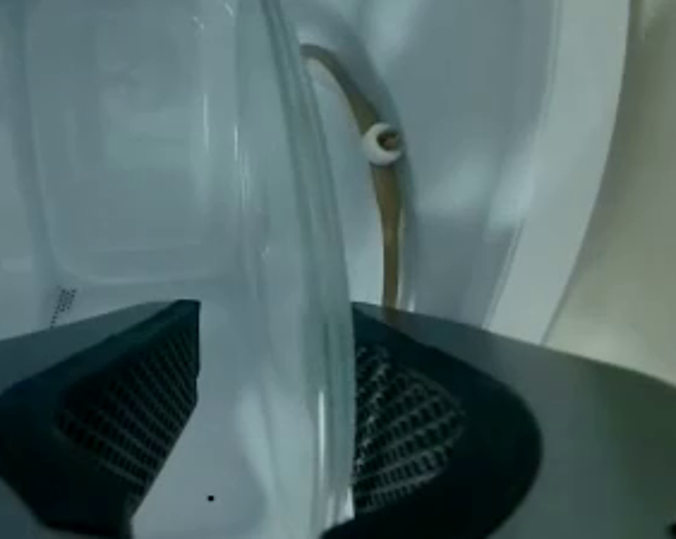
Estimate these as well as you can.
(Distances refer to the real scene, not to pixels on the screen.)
How much is the distance from pixel (514,386) to pixel (130,104)?
=> 29.4 cm
So how far away from us is pixel (140,73) in this picture?
=> 22.2 cm
How far back from the lens is pixel (514,386)?
=> 6.9 cm
